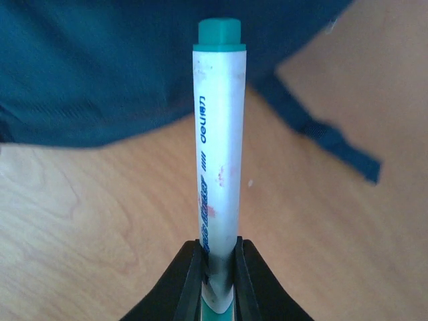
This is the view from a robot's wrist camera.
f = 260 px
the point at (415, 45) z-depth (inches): 10
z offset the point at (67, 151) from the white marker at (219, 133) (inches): 5
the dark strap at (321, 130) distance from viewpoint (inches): 9
